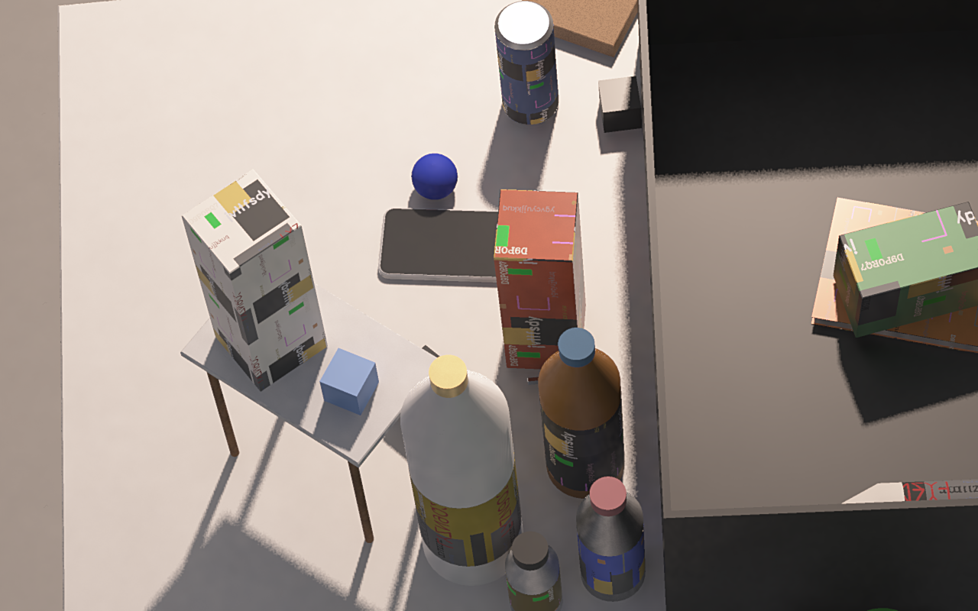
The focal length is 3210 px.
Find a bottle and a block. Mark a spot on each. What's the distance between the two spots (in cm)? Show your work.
Bottle: at (533, 574), depth ≈ 266.2 cm
Block: at (620, 104), depth ≈ 294.8 cm
Gap across the image ≈ 41.7 cm
Depth gap = 294.8 - 266.2 = 28.6 cm
Straight-line distance = √(gap across the image² + depth gap²) = √(41.7² + 28.6²) = 50.6 cm
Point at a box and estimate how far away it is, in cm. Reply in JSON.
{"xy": [908, 269], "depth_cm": 277.6}
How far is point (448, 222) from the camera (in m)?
2.929
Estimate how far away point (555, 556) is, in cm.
268.1
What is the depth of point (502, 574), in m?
2.760
